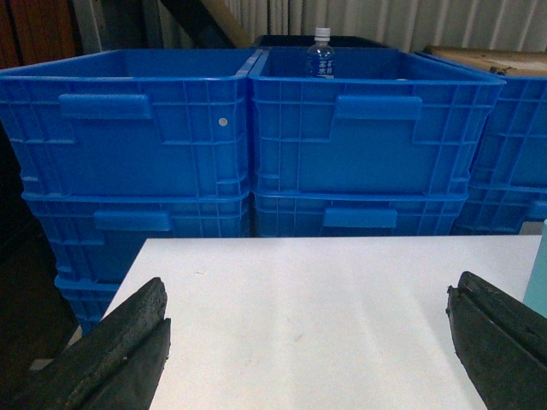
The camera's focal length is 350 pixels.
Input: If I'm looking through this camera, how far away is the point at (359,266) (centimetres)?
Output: approx. 44.6cm
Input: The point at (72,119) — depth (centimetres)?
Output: approx. 41.7cm
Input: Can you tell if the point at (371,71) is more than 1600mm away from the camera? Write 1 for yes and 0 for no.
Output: 0
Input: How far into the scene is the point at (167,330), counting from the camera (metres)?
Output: approx. 0.102m
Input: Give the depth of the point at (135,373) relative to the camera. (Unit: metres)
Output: approx. 0.082m
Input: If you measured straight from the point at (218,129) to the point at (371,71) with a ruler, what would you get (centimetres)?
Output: approx. 52.9cm
